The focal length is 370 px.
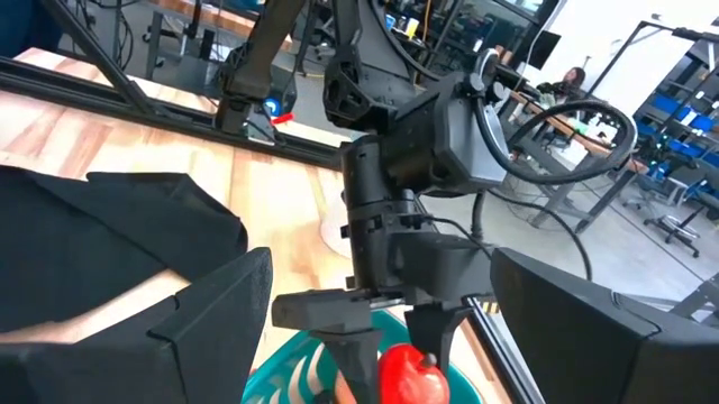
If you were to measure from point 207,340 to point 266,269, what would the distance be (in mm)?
30

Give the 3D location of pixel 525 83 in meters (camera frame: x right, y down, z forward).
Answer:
(1.758, -1.221, 3.801)

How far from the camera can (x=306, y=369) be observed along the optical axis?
0.34m

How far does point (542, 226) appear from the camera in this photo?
10.742 feet

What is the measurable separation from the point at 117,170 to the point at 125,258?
18.1 cm

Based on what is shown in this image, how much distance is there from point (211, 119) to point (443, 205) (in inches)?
88.44

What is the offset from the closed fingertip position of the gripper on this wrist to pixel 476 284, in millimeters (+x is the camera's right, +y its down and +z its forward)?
(65, 35, 122)

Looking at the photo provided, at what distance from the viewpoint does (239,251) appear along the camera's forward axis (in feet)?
1.49

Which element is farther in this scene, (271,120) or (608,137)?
(608,137)

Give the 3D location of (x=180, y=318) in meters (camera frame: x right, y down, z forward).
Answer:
(-0.031, 0.020, 0.063)

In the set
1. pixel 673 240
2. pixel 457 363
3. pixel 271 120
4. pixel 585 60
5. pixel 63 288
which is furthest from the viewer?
pixel 673 240

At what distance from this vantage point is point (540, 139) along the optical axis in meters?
3.53

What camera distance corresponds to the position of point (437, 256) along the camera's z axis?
0.734ft

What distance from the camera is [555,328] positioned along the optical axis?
0.262 feet

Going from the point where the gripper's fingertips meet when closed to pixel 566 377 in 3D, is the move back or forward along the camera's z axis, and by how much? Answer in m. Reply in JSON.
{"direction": "back", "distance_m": 0.032}

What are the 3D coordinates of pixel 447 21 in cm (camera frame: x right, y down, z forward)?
(116.1, -228.3, 465.2)

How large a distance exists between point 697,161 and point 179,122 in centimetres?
519.8

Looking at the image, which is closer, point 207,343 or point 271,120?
point 207,343

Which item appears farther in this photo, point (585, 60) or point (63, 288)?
point (585, 60)

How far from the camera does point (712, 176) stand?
397.3 centimetres

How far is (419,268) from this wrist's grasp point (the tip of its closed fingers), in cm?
13.1

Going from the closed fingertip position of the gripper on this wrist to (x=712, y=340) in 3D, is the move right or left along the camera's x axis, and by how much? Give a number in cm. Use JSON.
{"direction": "right", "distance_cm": 4.6}

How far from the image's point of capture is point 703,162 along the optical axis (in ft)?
12.83

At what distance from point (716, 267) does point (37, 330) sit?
569.4cm

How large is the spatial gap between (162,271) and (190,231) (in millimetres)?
55

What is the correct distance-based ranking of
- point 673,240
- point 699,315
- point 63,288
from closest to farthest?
point 63,288 → point 699,315 → point 673,240

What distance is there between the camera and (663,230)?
451.2 centimetres
